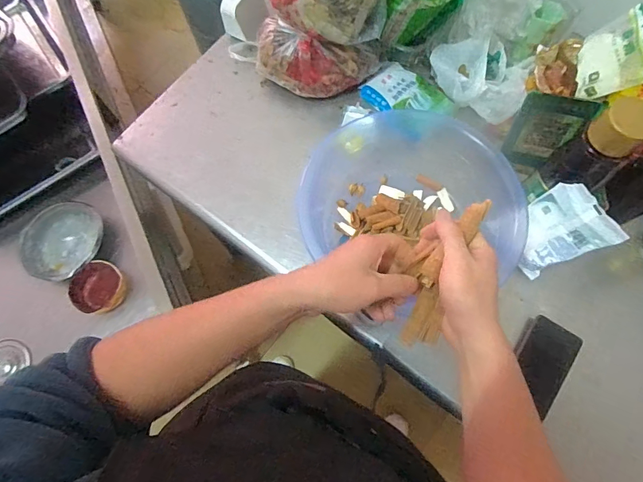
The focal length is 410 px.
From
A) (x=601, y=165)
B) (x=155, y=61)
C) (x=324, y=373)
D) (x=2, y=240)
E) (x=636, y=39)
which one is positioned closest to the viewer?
(x=601, y=165)

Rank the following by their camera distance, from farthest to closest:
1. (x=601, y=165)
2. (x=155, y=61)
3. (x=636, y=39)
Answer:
(x=155, y=61), (x=636, y=39), (x=601, y=165)

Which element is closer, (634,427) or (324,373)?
(634,427)

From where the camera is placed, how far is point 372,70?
74.2 cm

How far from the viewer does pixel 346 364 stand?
4.218 ft

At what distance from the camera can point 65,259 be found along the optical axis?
2.667ft

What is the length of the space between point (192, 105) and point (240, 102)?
88 millimetres

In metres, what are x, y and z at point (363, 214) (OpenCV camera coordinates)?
(0.067, -0.042, 0.650)

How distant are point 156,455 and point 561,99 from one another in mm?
679

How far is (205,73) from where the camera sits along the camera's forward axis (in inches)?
29.62

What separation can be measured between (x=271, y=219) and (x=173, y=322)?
39.6 centimetres

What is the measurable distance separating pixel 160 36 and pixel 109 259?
3.350ft

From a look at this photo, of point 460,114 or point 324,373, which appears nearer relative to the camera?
point 460,114

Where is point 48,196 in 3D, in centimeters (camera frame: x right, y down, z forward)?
(-55.6, -9.1, 84.1)

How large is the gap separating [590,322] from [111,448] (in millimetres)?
720

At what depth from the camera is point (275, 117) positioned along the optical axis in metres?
0.735

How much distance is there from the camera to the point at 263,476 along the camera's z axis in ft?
1.253

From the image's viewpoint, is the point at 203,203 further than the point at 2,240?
No

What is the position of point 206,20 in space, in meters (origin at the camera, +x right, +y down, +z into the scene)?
(-0.326, -0.628, 1.162)

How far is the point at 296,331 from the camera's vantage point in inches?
50.92

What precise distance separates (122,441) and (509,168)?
0.561m

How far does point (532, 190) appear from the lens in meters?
0.635

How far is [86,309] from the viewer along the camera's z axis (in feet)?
2.608
